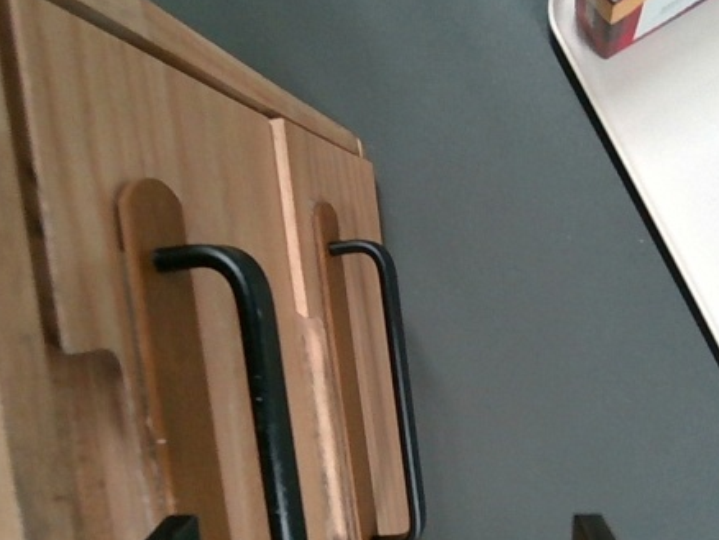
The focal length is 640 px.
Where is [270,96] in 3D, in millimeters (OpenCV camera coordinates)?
(-41, -81, 306)

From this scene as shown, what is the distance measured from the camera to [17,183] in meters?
0.155

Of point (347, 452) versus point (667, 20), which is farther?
point (667, 20)

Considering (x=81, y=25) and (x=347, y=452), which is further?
(x=347, y=452)

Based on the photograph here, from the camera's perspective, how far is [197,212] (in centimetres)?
22.6

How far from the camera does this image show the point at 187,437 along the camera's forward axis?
0.195 meters

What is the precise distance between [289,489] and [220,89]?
0.161 meters

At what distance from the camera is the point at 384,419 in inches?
14.93

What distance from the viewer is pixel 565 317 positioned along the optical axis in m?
0.426

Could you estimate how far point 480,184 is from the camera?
0.440m

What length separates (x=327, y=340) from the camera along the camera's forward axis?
1.061 feet

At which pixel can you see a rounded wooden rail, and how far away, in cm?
[156,340], 18.9 cm

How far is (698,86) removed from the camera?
392 mm

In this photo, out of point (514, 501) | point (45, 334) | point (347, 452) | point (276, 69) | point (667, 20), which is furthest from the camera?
point (276, 69)

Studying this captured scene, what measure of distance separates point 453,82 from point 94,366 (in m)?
0.340

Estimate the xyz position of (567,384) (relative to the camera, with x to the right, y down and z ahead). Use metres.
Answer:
(0.145, 0.080, 0.427)

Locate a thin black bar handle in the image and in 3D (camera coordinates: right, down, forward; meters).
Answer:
(260,406), at (-0.028, 0.040, 0.185)

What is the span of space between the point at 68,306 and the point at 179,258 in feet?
0.122

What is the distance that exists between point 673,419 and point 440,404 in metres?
0.162
